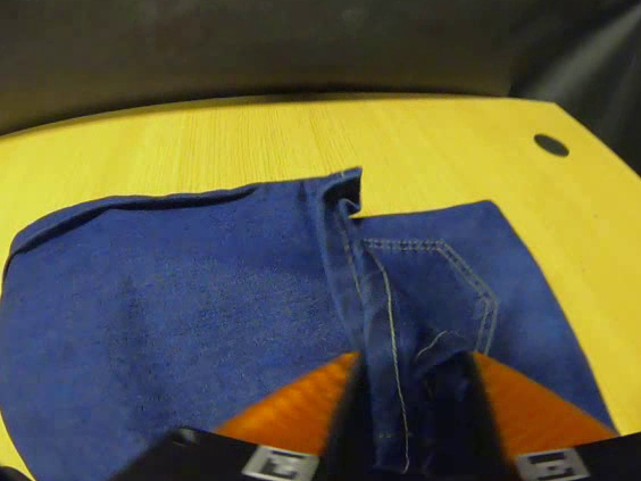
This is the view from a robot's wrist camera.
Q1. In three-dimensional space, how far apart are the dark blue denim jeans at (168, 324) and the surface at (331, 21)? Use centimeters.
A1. 36.2 centimeters

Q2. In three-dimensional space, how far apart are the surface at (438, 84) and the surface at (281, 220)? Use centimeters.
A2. 34.3 centimeters

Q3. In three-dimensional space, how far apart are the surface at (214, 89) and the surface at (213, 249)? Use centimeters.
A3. 25.1 centimeters

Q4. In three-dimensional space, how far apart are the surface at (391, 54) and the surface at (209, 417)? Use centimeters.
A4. 44.6 centimeters

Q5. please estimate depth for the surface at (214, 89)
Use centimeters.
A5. 38.0 centimeters

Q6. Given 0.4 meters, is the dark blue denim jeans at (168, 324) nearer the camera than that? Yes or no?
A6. Yes

